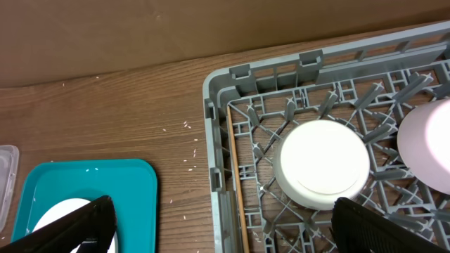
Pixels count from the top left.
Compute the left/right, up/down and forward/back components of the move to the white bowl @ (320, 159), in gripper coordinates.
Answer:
right: 11.3 cm, down: 7.5 cm, forward: 15.4 cm
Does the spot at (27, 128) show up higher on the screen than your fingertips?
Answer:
yes
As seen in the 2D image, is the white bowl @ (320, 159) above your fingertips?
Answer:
yes
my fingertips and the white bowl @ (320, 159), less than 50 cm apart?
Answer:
yes
